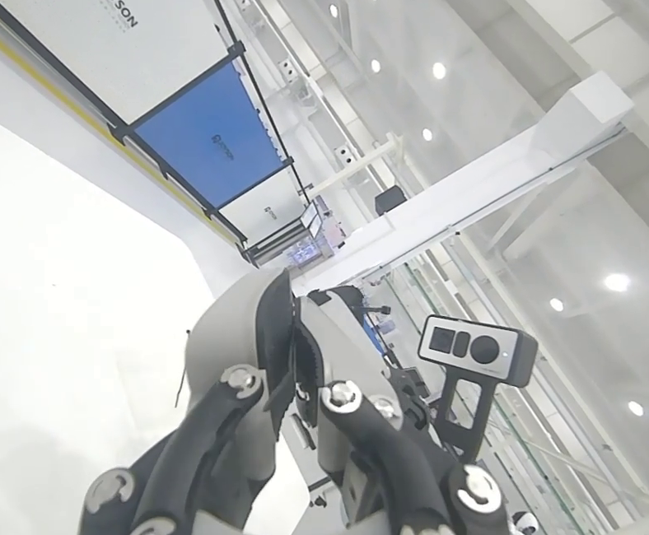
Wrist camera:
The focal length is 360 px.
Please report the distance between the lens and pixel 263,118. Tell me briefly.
The distance from the camera to pixel 263,118 is 215.0 centimeters.
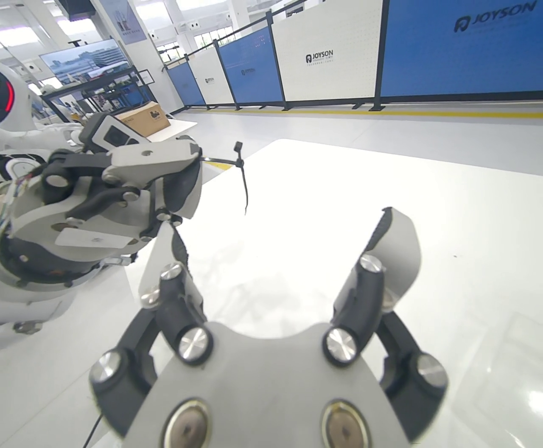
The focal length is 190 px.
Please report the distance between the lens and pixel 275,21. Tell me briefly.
The distance from the camera to pixel 275,21 is 231.1 centimeters.
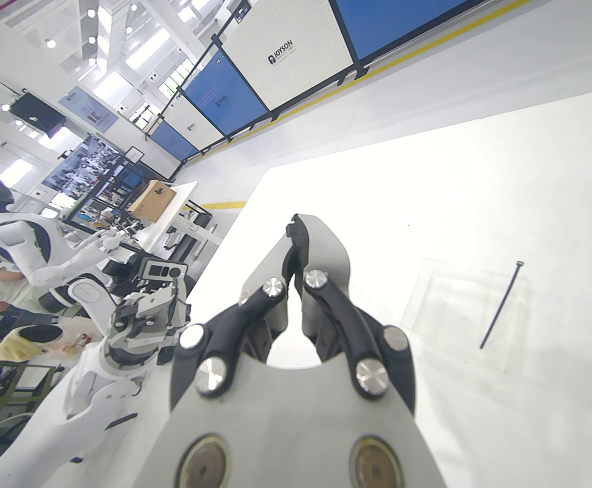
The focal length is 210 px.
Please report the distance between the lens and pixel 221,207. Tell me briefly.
The distance from the camera to pixel 221,207 is 265.1 centimeters.
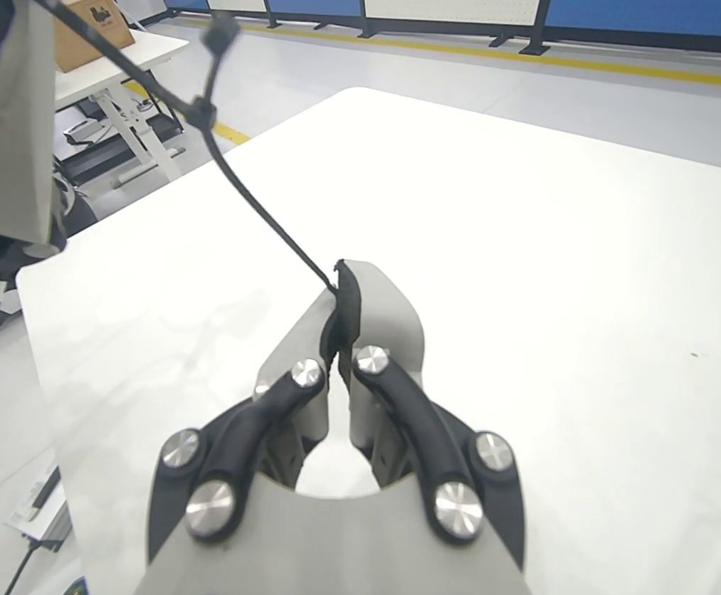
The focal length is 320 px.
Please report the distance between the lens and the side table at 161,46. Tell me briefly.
The distance from the camera to the side table at 161,46 is 114.1 centimeters.
